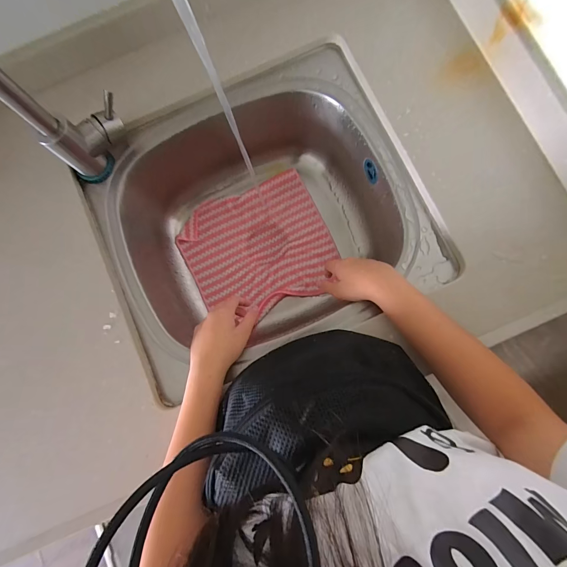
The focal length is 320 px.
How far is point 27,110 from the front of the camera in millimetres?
332

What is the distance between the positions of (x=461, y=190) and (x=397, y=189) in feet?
0.260

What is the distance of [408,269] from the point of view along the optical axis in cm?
42.7

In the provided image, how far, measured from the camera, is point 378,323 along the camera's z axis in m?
0.405

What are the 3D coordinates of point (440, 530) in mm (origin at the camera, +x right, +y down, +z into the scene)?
(81, 128, 167)

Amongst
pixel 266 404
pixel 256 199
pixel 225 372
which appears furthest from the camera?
pixel 256 199

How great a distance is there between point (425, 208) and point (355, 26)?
0.894 ft

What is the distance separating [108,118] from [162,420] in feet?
1.245

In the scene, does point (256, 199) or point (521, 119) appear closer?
point (521, 119)

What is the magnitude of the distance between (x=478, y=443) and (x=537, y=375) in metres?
1.168

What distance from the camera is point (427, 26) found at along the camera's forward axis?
17.64 inches

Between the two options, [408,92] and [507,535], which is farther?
[408,92]

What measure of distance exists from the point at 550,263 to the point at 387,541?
0.400m

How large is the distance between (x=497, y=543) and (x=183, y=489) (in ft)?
0.814

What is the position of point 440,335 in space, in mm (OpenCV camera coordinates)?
(170, 57, 350)

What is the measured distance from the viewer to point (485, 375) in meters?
0.320

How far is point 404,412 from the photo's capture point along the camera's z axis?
283 mm

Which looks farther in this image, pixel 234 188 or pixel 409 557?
pixel 234 188

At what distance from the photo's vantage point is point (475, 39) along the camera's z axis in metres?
0.436

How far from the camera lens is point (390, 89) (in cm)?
44.0

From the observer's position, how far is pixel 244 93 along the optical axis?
467 millimetres

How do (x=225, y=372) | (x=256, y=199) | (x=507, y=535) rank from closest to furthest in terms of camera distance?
(x=507, y=535) → (x=225, y=372) → (x=256, y=199)

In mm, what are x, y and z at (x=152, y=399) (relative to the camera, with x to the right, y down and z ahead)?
(-160, 142, 392)
